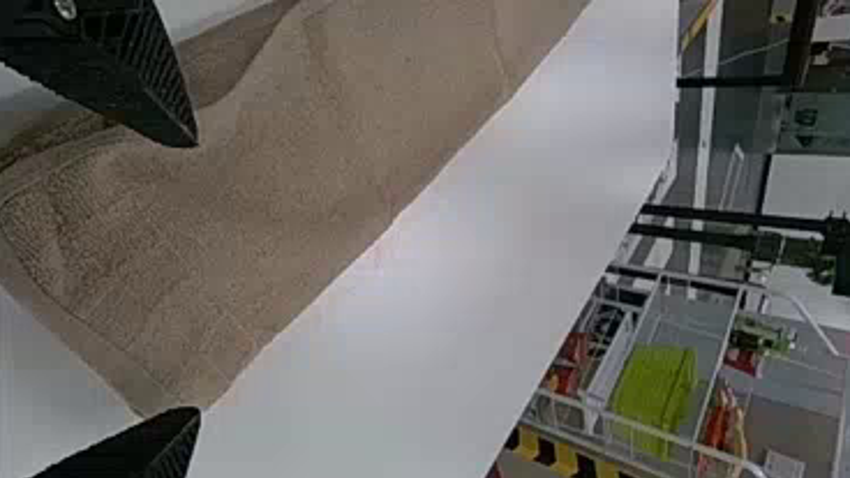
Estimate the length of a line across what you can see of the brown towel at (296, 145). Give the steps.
True size ≈ 16.8 cm
Edge pixels: (190, 40), (382, 230)
Size in the image = √((382 − 190)² + (230 − 40)²) = 270 px
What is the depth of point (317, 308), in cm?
35.2
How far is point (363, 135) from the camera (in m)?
0.341
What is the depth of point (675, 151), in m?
4.588
